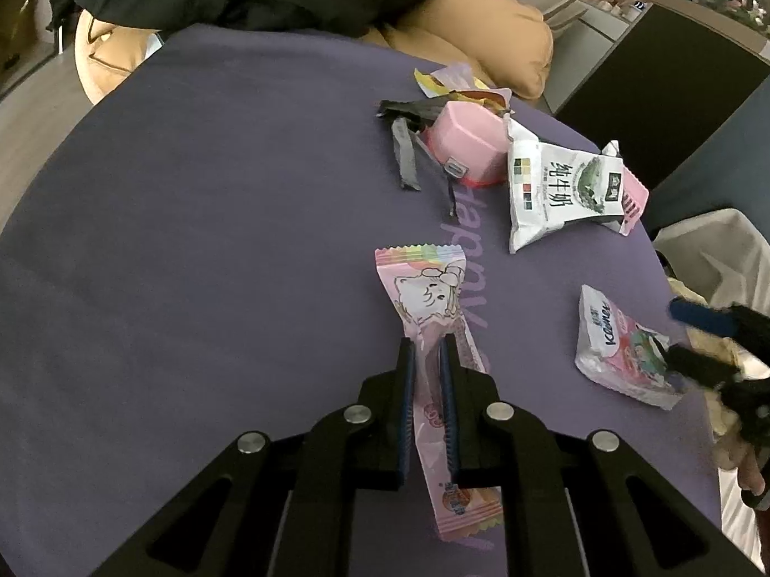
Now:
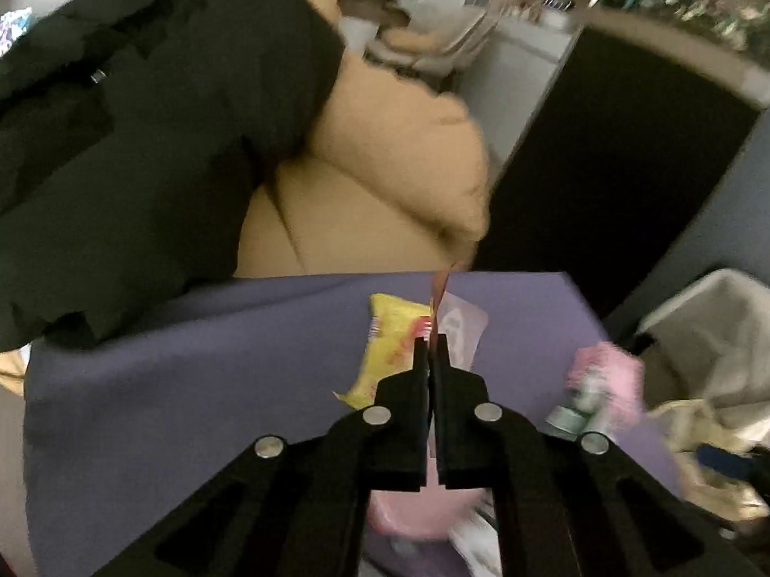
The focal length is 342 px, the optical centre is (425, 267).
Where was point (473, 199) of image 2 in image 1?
[535, 69]
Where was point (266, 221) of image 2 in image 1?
[377, 42]
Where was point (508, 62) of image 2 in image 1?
[588, 48]
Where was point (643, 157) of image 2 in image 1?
[675, 95]
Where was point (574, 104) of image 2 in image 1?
[631, 58]
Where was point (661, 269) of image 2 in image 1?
[676, 173]
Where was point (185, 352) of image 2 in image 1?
[317, 50]
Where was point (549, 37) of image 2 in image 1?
hidden
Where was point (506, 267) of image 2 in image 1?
hidden
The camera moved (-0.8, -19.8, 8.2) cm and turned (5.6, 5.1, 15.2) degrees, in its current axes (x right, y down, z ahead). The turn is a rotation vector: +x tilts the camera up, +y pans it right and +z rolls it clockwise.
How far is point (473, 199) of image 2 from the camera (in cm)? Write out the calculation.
Match in image 1: (535, 69)
Lens distortion: too large to triangulate
Depth ≈ 37.6 cm
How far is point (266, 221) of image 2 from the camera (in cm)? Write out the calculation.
Match in image 1: (377, 42)
Lens distortion: too large to triangulate
Depth ≈ 34.4 cm
